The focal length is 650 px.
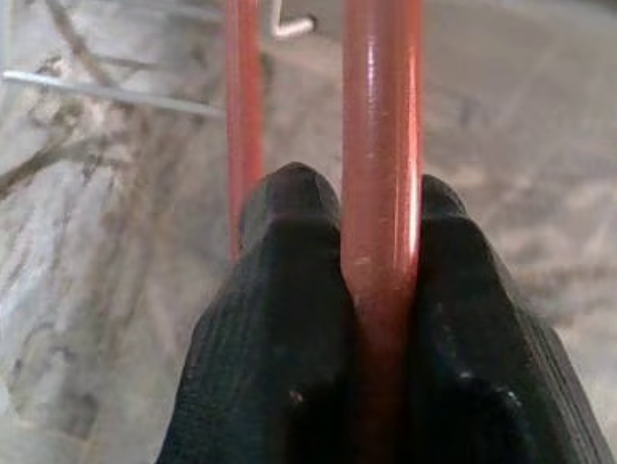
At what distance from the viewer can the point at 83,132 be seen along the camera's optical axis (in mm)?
1031

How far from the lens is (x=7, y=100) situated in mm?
1039

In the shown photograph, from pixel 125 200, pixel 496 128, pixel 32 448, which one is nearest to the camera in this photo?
pixel 32 448

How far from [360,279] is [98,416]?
83.1cm

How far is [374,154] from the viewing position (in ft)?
0.213

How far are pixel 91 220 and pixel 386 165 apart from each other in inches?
37.18

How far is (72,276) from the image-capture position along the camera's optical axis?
90.3 centimetres

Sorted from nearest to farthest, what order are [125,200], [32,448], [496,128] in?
[32,448] < [125,200] < [496,128]

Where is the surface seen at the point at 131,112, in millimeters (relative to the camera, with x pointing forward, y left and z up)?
(1066, 294, 198)

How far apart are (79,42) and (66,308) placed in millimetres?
508

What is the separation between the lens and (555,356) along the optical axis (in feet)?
0.204

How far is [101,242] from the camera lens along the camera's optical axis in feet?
3.063

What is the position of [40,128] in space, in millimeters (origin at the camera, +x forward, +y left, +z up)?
(1021, 427, 164)

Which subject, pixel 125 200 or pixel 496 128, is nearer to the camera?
pixel 125 200

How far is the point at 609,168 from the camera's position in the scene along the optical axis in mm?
1169

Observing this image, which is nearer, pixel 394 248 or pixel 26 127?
pixel 394 248

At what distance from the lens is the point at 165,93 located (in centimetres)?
108.8

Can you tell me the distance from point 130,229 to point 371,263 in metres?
0.925

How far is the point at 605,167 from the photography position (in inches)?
45.89

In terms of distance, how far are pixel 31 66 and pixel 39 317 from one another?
462mm

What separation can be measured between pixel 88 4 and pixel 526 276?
0.908 metres

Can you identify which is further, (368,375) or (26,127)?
(26,127)

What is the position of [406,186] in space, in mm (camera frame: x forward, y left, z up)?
(66, -10, 5)
